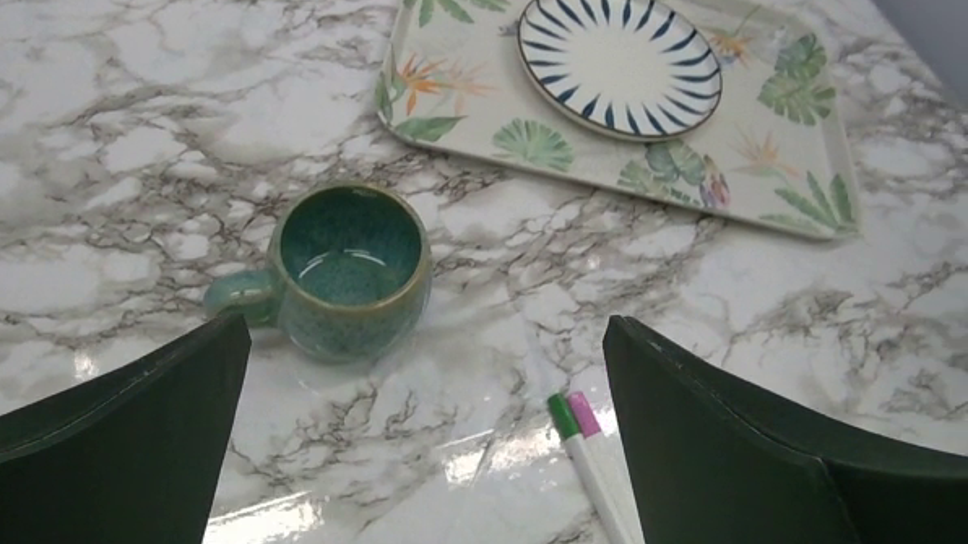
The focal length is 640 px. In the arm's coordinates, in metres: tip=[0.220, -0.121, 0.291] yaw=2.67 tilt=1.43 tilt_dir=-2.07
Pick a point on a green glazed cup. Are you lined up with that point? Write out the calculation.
Green glazed cup: pixel (341, 284)
Where the gripper would land if lowered vertically: (361, 525)
Error right in the image ~ -0.025 m
Error up in the image ~ 0.155 m
Image right, in the arm's axes = (cos(yaw), sin(yaw)) = (cos(2.67), sin(2.67)) = (-0.891, 0.454)
Image up, in the arm's axes = (-sin(yaw), cos(yaw)) = (-0.454, -0.891)
Move = error right * image right + error up * image up = -0.025 * (-0.891, 0.454) + 0.155 * (-0.454, -0.891) = (-0.048, -0.149) m
New position = tip + move = (0.220, -0.121) + (-0.048, -0.149) = (0.172, -0.270) m
Length of the move = sqrt((-0.048)**2 + (-0.149)**2) = 0.157 m
Lined up (within 0.02 m)? 0.157 >= 0.02, so no
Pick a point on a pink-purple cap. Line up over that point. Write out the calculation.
Pink-purple cap: pixel (580, 406)
Where the gripper would land if lowered vertically: (361, 525)
Error right in the image ~ 0.143 m
Error up in the image ~ 0.078 m
Image right, in the arm's axes = (cos(yaw), sin(yaw)) = (cos(2.67), sin(2.67)) = (-0.891, 0.454)
Image up, in the arm's axes = (-sin(yaw), cos(yaw)) = (-0.454, -0.891)
Move = error right * image right + error up * image up = 0.143 * (-0.891, 0.454) + 0.078 * (-0.454, -0.891) = (-0.163, -0.005) m
New position = tip + move = (0.220, -0.121) + (-0.163, -0.005) = (0.057, -0.126) m
Length of the move = sqrt((-0.163)**2 + (-0.005)**2) = 0.163 m
Lined up before moving (within 0.02 m)? 0.163 >= 0.02, so no
